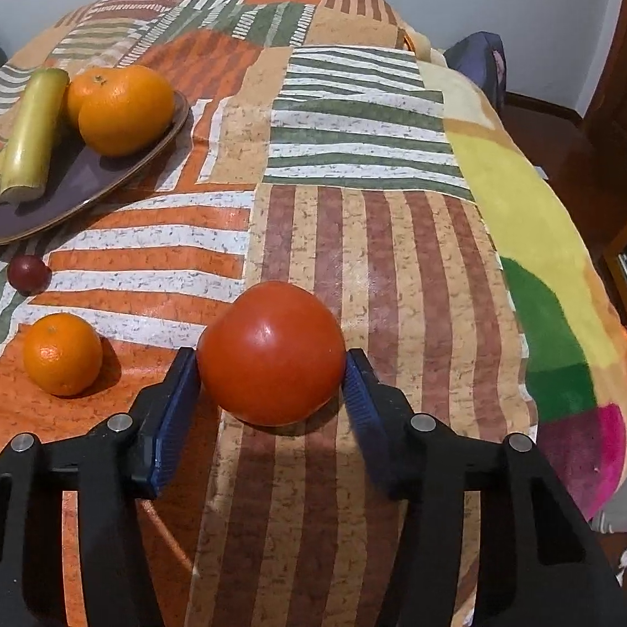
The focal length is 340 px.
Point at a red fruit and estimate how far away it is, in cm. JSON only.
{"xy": [273, 356], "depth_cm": 9.5}
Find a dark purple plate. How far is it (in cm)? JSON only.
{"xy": [83, 176], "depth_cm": 21.0}
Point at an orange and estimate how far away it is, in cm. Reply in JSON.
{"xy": [61, 348], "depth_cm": 10.9}
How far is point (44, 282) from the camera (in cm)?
15.6
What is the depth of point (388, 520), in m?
0.093
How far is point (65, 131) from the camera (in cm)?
22.8
